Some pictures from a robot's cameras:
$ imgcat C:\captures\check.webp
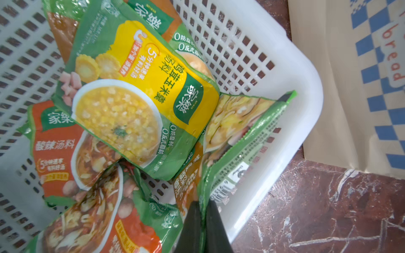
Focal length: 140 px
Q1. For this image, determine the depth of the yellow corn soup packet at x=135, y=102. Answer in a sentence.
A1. The camera's distance to the yellow corn soup packet at x=135, y=102 comes out to 12.9 centimetres.

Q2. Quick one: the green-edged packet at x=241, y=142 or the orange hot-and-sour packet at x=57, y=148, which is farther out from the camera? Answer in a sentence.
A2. Of the pair the orange hot-and-sour packet at x=57, y=148 and the green-edged packet at x=241, y=142, the one farther out is the orange hot-and-sour packet.

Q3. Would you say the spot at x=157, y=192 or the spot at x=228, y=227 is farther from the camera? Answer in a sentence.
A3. Of the spot at x=157, y=192 and the spot at x=228, y=227, the one with the larger depth is the spot at x=157, y=192.

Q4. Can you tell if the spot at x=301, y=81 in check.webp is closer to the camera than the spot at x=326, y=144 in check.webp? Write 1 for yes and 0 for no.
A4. 1

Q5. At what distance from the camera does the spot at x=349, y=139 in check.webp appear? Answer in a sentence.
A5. Looking through the camera, the spot at x=349, y=139 in check.webp is about 14.8 centimetres away.

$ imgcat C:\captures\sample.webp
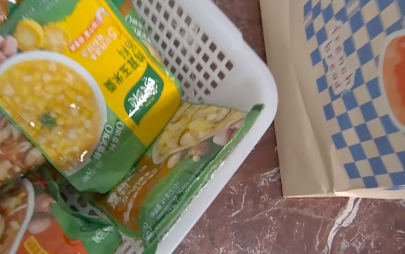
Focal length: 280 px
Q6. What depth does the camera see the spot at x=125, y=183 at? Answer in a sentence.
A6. In this image, the depth of the spot at x=125, y=183 is roughly 22.6 centimetres.

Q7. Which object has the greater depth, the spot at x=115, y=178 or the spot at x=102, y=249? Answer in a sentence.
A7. Of the spot at x=115, y=178 and the spot at x=102, y=249, the one sitting further away is the spot at x=115, y=178.

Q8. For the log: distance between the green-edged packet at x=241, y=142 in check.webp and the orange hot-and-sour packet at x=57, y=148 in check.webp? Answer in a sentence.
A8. The green-edged packet at x=241, y=142 in check.webp and the orange hot-and-sour packet at x=57, y=148 in check.webp sit about 20.8 centimetres from each other.

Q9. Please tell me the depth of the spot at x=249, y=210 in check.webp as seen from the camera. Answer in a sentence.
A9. The range from the camera to the spot at x=249, y=210 in check.webp is 10.6 centimetres.

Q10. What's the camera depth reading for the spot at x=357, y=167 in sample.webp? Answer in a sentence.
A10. From the lens, the spot at x=357, y=167 in sample.webp is about 22.7 centimetres away.

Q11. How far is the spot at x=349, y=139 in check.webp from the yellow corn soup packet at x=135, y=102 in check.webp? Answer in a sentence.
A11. The spot at x=349, y=139 in check.webp and the yellow corn soup packet at x=135, y=102 in check.webp are 21.8 centimetres apart.

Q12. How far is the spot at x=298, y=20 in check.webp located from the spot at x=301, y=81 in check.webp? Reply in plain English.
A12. Straight-line distance, the spot at x=298, y=20 in check.webp to the spot at x=301, y=81 in check.webp: 14.7 centimetres.

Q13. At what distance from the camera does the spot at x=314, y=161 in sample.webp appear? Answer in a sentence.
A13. From where the picture was taken, the spot at x=314, y=161 in sample.webp is about 27.0 centimetres away.

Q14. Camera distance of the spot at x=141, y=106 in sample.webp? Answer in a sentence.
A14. The spot at x=141, y=106 in sample.webp lies at roughly 24.3 centimetres from the camera.

